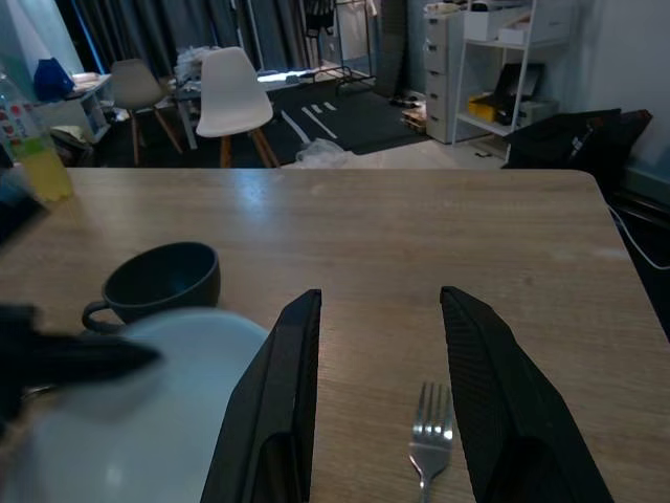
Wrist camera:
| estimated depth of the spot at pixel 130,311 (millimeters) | 285 |
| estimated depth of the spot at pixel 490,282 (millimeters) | 370 |
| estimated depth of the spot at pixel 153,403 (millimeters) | 244 |
